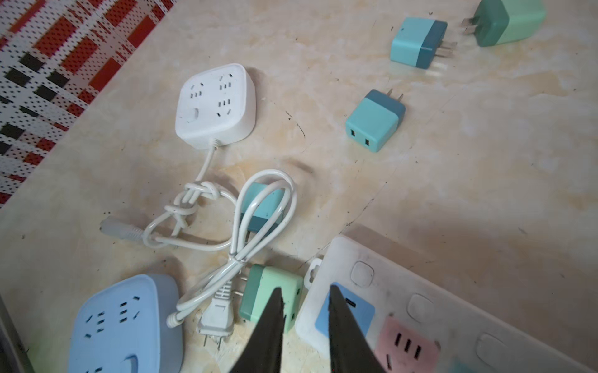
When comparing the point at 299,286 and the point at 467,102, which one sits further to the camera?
the point at 467,102

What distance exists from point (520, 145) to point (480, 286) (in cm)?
12.4

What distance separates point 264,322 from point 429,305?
12.6 cm

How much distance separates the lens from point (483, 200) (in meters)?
0.181

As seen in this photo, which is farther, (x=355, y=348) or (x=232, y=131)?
(x=232, y=131)

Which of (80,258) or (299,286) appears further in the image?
(80,258)

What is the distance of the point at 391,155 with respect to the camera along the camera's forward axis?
213 millimetres

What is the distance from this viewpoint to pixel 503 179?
183 millimetres

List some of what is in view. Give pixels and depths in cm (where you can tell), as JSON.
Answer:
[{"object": "mint-green plug", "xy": [258, 291], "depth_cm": 17.4}, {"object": "teal plug", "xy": [262, 209]}, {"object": "long white power strip", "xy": [404, 307], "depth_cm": 14.5}]

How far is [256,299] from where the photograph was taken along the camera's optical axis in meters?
0.172

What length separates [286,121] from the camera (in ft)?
0.851

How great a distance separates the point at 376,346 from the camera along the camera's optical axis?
0.465ft

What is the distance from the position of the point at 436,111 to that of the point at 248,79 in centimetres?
21.9

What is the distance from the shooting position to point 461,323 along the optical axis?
134 mm

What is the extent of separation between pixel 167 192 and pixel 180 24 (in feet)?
1.060

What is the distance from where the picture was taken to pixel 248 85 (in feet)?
0.855

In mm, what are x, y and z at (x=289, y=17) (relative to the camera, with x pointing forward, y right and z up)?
(323, -21, 238)

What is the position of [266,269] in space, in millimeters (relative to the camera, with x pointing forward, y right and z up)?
(180, -31, -71)
